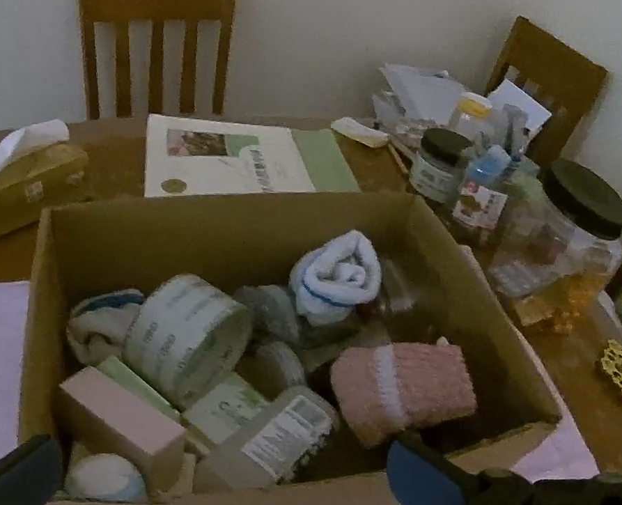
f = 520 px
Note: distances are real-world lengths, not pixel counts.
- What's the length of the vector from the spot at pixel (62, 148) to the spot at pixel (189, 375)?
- 30.0 centimetres
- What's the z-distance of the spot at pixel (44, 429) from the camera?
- 23.3 centimetres
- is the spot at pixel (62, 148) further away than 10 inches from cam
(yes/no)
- yes
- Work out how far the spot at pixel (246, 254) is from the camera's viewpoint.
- 39.8 centimetres
